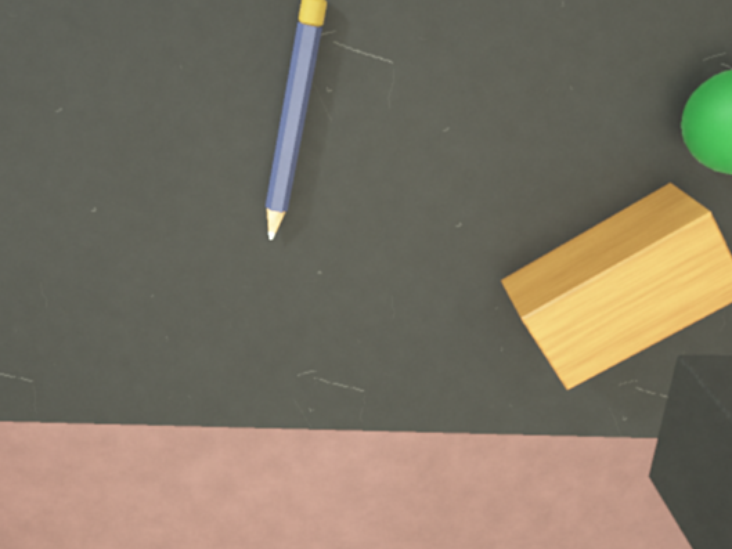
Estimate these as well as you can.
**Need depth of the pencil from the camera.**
27.7 cm.

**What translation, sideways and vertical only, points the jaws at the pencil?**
Left 0.9 cm; up 0.2 cm.

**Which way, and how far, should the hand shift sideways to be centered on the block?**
Right 12.0 cm.

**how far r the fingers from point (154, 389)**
25.1 cm.

